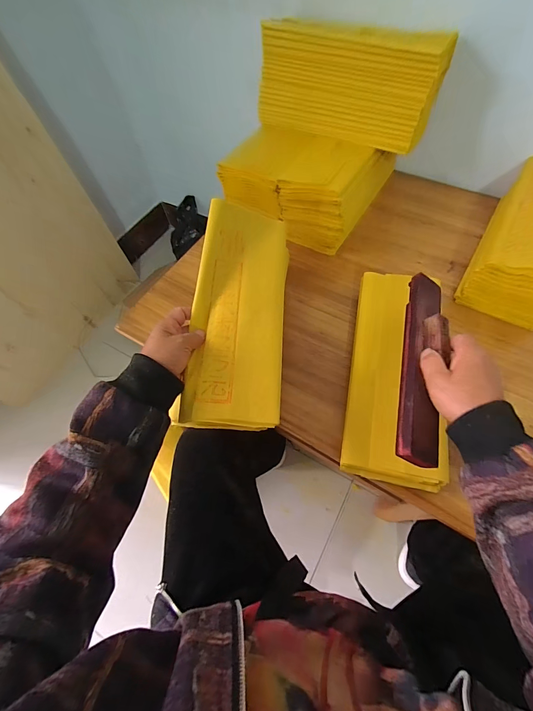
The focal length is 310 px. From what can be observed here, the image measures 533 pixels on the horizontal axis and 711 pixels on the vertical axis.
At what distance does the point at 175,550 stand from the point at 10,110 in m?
1.038

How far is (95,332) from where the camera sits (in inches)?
44.17

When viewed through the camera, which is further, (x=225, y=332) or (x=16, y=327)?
(x=16, y=327)

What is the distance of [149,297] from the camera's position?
0.602 metres

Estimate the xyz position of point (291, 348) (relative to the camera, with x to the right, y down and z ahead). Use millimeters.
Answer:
(40, -12, 515)

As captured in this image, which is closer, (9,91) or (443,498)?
(443,498)

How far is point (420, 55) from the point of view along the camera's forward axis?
48.0 centimetres

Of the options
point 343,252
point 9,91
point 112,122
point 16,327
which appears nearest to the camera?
point 343,252

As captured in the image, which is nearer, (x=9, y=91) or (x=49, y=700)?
(x=49, y=700)

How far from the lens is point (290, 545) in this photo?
762 millimetres

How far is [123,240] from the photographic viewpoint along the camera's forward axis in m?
1.171

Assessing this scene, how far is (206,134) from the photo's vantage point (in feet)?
4.203

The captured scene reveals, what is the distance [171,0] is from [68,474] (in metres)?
1.419

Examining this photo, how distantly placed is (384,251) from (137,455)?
0.567m

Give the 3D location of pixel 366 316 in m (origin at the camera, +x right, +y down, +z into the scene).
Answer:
(0.160, -0.062, 0.497)

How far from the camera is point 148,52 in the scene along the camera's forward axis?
3.379ft

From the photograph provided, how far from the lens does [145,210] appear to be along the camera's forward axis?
4.044ft

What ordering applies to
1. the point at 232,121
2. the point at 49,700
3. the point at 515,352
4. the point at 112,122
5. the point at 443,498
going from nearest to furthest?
the point at 49,700 → the point at 443,498 → the point at 515,352 → the point at 112,122 → the point at 232,121

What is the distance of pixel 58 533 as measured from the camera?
25.6 cm

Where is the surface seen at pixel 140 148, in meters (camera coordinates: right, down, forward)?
(-0.464, -0.763, 1.154)

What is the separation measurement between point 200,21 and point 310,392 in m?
1.353

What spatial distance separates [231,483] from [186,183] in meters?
1.293

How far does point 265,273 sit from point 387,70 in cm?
41.6
